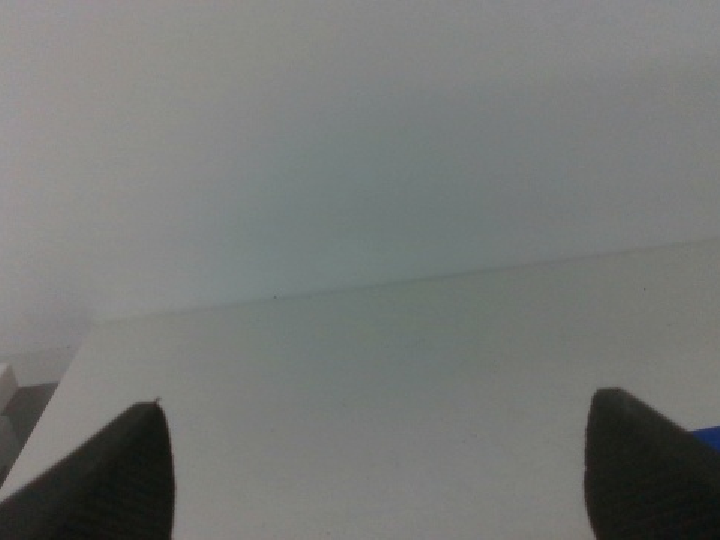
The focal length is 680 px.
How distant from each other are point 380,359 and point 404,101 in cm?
22.7

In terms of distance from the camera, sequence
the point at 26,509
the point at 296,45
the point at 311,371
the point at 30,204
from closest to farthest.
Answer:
the point at 26,509
the point at 311,371
the point at 296,45
the point at 30,204

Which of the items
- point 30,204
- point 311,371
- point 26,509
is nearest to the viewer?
point 26,509

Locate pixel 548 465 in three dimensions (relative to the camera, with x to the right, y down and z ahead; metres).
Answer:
(0.112, 0.116, 0.402)

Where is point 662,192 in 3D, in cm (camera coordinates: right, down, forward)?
(29.0, -7.4, 65.3)

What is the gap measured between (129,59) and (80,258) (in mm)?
189

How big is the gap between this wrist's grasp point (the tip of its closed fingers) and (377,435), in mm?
338

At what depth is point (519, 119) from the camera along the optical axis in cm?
61.1

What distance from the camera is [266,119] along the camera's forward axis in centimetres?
59.2

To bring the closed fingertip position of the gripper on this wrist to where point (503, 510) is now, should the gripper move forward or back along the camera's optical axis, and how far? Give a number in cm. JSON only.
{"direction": "forward", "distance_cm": 25.5}

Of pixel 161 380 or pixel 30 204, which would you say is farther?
pixel 30 204

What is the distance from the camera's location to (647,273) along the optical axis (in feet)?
2.03

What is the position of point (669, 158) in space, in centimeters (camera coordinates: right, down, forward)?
(29.1, -10.5, 64.0)

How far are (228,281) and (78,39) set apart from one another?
9.54 inches

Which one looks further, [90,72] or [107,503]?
[90,72]

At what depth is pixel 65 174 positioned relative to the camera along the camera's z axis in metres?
0.60

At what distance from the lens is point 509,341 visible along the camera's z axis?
1.764ft

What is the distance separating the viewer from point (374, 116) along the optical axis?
1.962ft

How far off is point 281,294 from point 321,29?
0.25 meters

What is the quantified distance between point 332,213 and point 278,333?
0.12 m

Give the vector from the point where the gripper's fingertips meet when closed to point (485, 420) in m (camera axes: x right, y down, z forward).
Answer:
(0.078, 0.071, 0.331)

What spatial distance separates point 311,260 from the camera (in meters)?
0.65

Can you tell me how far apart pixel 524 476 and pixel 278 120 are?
1.179 ft

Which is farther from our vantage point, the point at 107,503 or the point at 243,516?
the point at 243,516

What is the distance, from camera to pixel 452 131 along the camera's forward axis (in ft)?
2.00

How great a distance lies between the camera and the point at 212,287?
0.65m

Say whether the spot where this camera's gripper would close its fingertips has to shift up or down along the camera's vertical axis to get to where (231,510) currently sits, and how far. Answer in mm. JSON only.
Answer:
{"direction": "down", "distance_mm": 111}
